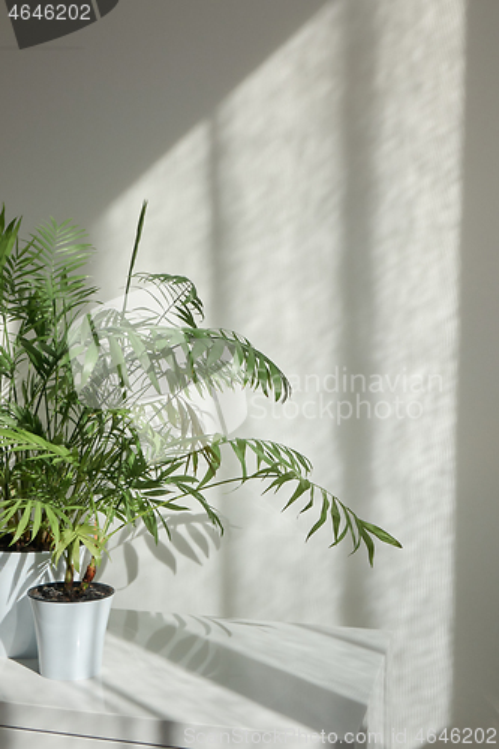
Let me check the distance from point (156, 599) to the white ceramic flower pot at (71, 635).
Somewhere around 40 cm.
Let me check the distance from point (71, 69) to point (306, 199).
Somewhere around 48 cm.
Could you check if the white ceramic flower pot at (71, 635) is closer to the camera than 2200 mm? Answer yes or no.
Yes.
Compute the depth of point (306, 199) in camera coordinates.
Point (306, 199) sits about 174 cm away.
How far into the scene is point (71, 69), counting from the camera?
Approximately 185 cm.
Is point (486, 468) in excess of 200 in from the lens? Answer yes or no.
No.
